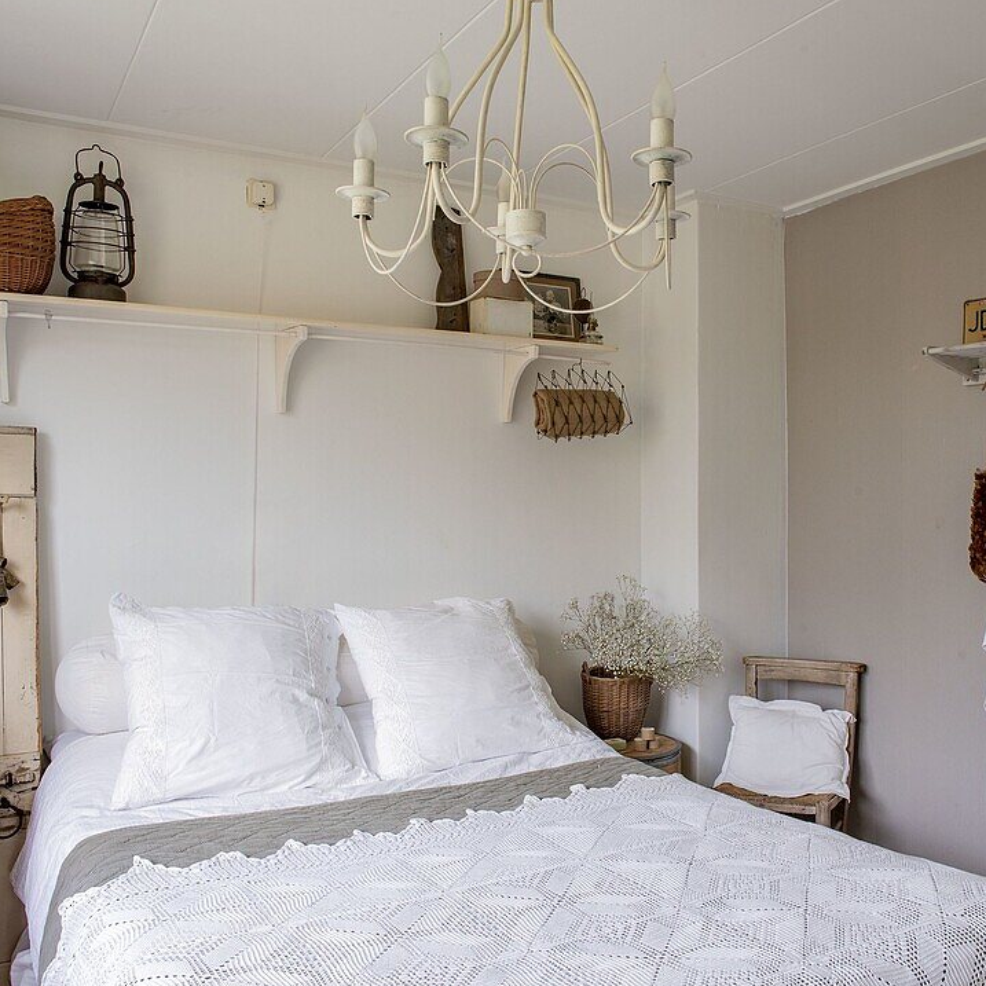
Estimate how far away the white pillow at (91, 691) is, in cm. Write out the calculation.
Edge pixels: (92, 637), (92, 735)
Real span ≈ 25.4 cm
Span in pixels = 735 - 637 = 98 px
Focal length ≈ 1030 px
Depth = focal length * real span / span in pixels = 1030 * 25.4 / 98 = 267.0 cm
